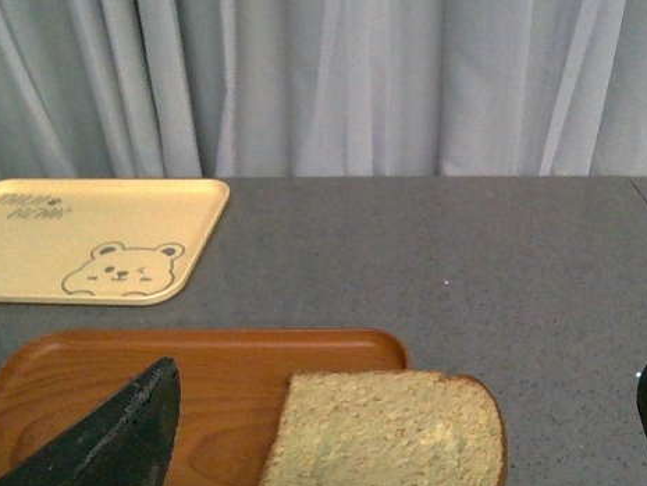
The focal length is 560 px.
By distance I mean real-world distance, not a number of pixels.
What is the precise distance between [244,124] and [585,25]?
0.392m

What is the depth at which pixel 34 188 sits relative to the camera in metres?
0.715

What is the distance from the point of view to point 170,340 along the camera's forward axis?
0.455m

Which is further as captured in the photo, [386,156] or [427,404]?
[386,156]

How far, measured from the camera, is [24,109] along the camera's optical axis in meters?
0.690

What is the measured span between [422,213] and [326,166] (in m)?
0.144

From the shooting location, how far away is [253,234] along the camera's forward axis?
23.44 inches

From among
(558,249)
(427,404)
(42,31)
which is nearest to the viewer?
(427,404)

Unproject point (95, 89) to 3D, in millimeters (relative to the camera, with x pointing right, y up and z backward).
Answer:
(-263, 177, -660)

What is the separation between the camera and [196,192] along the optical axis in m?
0.683

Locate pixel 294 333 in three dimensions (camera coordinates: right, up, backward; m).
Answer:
(-0.023, -0.072, -0.442)

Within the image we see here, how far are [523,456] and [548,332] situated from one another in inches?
4.97

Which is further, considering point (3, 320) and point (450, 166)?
point (450, 166)

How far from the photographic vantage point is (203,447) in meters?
0.369

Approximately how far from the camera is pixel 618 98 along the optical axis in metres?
0.595

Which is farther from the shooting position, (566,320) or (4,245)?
(4,245)

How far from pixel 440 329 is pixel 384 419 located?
13.1 cm

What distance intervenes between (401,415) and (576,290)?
9.40 inches

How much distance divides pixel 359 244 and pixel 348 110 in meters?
0.169

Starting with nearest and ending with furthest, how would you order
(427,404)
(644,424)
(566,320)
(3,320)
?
(644,424) → (427,404) → (566,320) → (3,320)

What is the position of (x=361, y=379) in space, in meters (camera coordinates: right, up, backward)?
(0.026, -0.093, -0.374)

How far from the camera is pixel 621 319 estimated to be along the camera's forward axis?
44.9 centimetres

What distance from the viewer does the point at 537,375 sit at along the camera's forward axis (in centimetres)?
40.4
